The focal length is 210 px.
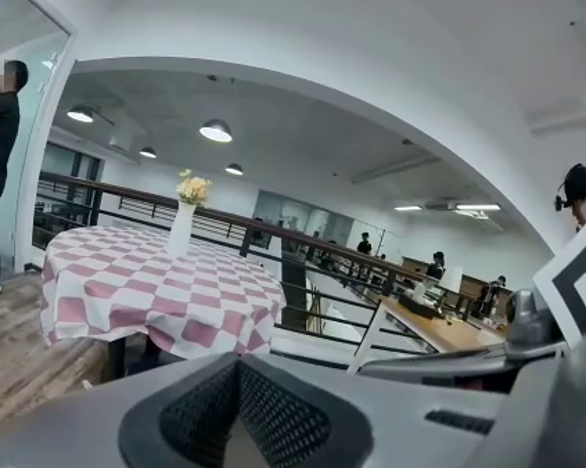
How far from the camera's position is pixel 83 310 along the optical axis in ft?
1.01

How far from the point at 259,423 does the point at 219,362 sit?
0.04 metres

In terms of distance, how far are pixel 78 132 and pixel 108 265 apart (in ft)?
17.51

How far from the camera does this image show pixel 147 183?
4.98 meters

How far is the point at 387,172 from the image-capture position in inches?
215.86

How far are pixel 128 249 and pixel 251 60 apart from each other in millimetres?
1629

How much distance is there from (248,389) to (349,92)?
6.411 ft

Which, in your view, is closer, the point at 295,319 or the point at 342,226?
the point at 295,319

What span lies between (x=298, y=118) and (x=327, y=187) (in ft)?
8.99

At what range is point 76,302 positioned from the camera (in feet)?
1.00

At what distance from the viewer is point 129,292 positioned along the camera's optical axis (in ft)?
1.23

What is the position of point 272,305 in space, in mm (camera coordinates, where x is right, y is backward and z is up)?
(-62, -660, -234)

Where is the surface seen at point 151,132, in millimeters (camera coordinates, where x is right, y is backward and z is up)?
(-3610, -4536, 2887)

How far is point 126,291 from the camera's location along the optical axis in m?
0.38

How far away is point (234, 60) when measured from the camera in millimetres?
1343

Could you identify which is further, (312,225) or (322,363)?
(312,225)

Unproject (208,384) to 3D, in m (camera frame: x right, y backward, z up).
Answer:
(-0.033, -0.071, -0.065)

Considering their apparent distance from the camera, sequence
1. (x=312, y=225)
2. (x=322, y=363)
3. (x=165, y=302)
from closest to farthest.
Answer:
(x=165, y=302) → (x=322, y=363) → (x=312, y=225)

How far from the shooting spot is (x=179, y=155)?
514.1 centimetres

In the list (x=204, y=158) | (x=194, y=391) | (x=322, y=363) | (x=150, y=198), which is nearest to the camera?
(x=194, y=391)

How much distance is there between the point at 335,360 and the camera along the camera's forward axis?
164.0cm

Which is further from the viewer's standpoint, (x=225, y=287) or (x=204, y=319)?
(x=225, y=287)

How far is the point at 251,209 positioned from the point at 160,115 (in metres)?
3.61
